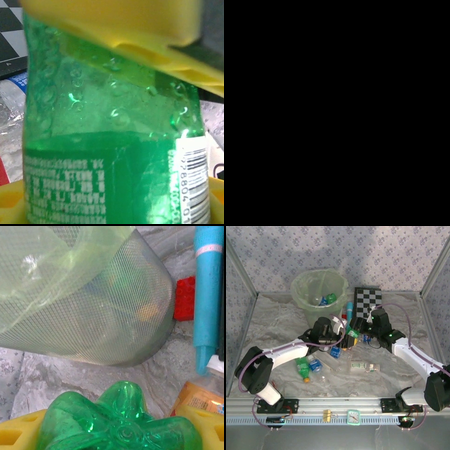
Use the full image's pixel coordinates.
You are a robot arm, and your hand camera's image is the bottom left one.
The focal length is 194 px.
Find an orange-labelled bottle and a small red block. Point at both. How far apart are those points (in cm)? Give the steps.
Orange-labelled bottle: at (200, 401), depth ≈ 20.0 cm
Small red block: at (184, 305), depth ≈ 28.5 cm
Difference across the image ≈ 11.9 cm
Depth difference = 28.5 − 20.0 = 8.5 cm
Total distance = √(difference across the image² + depth difference²) = √(11.9² + 8.5²) = 14.6 cm
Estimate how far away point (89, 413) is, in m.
0.066
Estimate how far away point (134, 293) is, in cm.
23.0
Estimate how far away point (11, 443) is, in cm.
6.8
